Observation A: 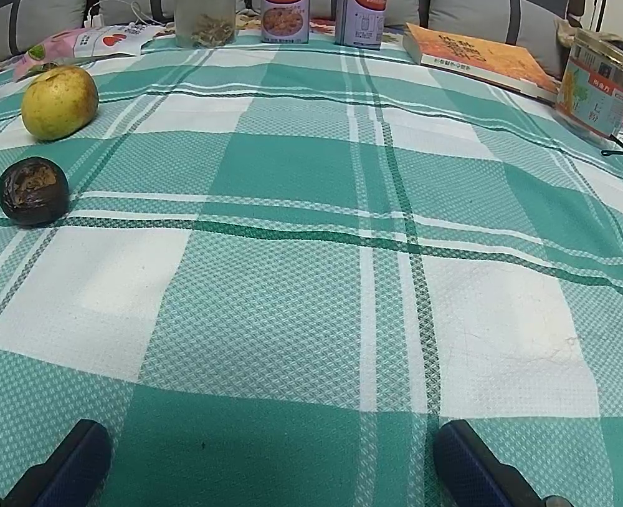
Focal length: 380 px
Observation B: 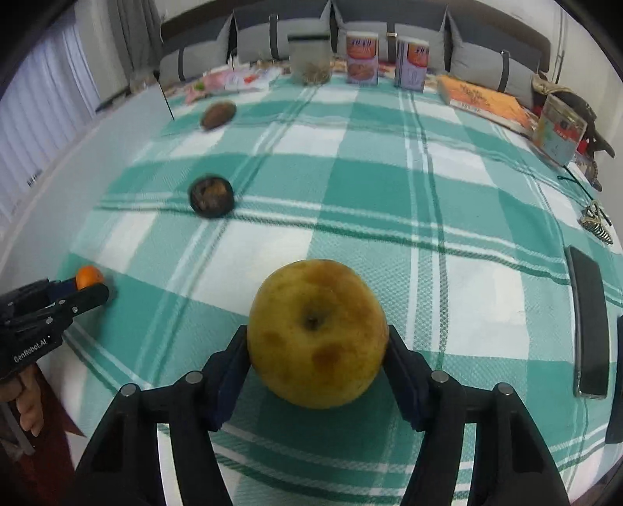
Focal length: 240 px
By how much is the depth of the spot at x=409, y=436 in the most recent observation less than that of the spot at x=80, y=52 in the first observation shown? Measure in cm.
30.9 cm.
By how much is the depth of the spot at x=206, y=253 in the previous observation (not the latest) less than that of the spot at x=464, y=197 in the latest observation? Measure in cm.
3.6 cm.
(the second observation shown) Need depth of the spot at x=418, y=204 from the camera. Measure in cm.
About 18.9 cm.
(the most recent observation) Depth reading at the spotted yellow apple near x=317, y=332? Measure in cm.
About 9.0 cm.
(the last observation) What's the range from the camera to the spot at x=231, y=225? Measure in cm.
About 19.1 cm.
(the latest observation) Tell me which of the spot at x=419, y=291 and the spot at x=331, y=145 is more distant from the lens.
The spot at x=331, y=145.
